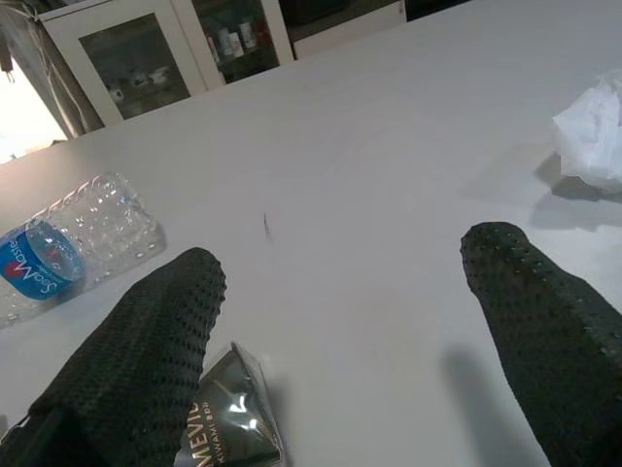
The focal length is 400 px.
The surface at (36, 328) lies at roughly 0.244 meters from the camera.
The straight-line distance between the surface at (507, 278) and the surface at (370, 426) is 0.090 meters.
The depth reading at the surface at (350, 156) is 0.310 meters.
